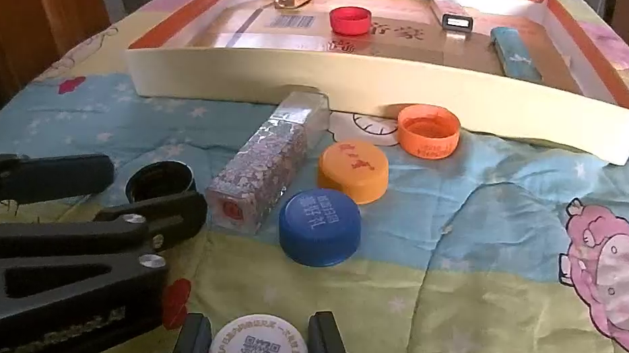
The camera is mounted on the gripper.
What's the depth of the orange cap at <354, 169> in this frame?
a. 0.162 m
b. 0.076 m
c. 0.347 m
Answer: a
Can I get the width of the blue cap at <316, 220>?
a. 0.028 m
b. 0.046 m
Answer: a
